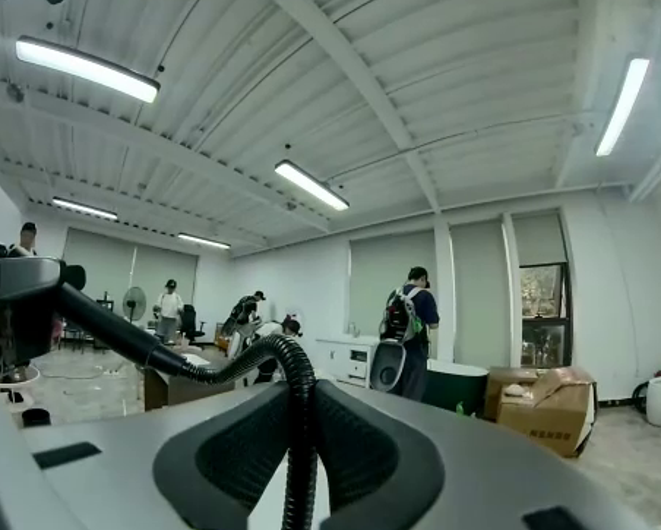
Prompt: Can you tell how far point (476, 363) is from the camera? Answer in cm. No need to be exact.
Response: That's 259 centimetres.

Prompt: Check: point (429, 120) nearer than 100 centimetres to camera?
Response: No

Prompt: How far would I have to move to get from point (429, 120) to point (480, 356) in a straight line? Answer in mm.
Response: 2881 millimetres or so.

